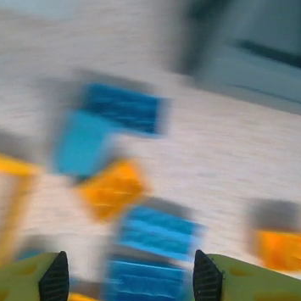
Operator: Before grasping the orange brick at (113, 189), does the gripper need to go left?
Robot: Yes.
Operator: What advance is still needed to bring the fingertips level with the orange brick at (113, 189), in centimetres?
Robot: 14 cm.
